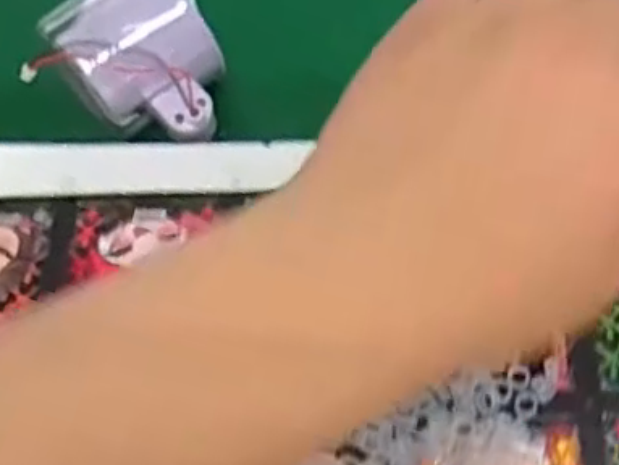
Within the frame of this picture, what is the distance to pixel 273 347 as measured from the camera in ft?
0.607

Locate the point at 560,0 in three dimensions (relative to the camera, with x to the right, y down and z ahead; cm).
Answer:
(6.2, -5.8, 22.9)

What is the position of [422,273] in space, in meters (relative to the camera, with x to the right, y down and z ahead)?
(0.024, 0.009, 0.197)

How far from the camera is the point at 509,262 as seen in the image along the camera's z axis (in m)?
0.203

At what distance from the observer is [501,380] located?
330 millimetres

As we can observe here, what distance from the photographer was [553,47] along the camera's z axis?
0.689ft

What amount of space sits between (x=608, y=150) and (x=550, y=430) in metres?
0.147

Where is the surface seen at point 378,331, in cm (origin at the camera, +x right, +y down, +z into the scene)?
(1.5, 2.1, 19.4)

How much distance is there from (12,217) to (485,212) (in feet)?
0.826

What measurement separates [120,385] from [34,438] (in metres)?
0.017

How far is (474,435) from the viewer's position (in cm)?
32.1

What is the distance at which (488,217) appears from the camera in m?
0.199

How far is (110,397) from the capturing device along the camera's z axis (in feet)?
0.573

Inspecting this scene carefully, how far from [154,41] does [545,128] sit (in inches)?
8.99

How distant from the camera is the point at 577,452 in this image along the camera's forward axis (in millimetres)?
316

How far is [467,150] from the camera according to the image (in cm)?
20.0
